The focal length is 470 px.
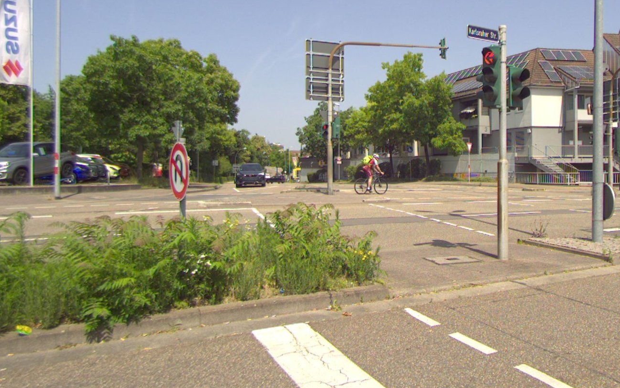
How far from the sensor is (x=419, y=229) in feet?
32.1

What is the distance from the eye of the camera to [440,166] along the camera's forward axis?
46.8 m

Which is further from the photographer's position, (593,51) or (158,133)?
(158,133)

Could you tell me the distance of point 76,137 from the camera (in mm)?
74525

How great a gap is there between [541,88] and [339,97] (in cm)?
2488

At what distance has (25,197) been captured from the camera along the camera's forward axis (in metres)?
17.9

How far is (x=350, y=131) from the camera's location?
178ft

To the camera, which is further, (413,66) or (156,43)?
(413,66)

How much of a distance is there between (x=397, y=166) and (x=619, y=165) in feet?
70.6

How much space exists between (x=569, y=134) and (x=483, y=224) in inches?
1282

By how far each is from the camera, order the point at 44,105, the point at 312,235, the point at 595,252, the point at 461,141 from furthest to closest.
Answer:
the point at 44,105
the point at 461,141
the point at 595,252
the point at 312,235

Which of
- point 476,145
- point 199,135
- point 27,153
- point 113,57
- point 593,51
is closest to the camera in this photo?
point 593,51

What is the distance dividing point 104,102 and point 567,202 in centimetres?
2305

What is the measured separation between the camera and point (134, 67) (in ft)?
84.0

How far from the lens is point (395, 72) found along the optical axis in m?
41.5

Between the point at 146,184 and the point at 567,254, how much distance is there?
23378mm

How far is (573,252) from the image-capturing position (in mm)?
7252

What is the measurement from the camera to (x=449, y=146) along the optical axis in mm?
38725

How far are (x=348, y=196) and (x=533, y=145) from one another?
86.1 feet

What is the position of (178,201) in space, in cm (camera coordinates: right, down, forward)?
(-135, 7, 518)

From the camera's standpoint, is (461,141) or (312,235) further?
(461,141)

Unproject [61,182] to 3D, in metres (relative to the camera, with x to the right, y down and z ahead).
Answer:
(-10.92, -0.57, 22.57)

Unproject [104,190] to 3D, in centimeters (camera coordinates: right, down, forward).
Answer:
(-883, -20, 2198)
